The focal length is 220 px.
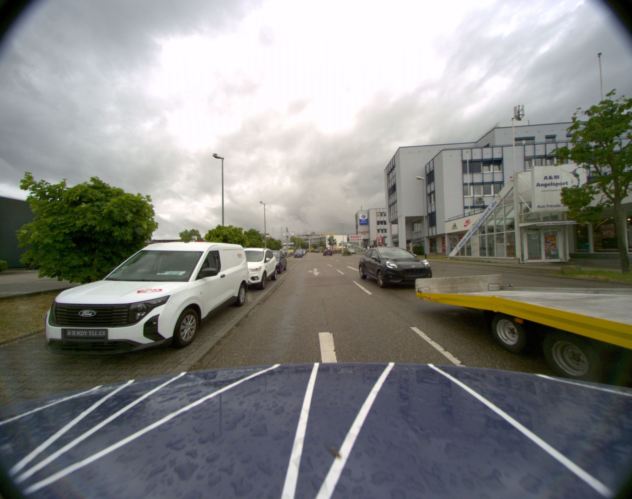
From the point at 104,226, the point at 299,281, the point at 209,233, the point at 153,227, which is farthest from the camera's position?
the point at 209,233

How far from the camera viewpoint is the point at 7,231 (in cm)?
1732

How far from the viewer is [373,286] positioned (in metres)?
9.30

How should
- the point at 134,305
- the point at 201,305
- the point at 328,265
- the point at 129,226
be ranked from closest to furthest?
the point at 134,305 → the point at 201,305 → the point at 129,226 → the point at 328,265

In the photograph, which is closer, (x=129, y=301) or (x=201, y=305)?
(x=129, y=301)

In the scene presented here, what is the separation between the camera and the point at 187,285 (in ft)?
12.8

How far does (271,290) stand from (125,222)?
5.32 metres

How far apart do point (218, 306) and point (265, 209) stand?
971 inches

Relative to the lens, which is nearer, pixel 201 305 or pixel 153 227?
pixel 201 305

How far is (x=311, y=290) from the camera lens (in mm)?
8917

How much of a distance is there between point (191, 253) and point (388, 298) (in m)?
5.64

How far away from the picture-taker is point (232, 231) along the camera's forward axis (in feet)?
43.7

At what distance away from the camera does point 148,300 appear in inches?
129

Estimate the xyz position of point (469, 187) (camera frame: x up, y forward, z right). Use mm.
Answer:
(8774, 30004, 20564)

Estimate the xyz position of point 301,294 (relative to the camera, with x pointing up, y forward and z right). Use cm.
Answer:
(-160, 843, -58)

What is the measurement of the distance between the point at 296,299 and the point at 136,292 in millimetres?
4763

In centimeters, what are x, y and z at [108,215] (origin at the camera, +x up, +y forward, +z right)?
(84, 515, -484)

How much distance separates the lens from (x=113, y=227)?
5431mm

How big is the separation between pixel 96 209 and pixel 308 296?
6201 mm

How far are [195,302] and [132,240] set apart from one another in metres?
3.80

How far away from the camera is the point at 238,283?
597cm

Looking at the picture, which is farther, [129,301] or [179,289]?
[179,289]

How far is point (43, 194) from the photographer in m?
5.34
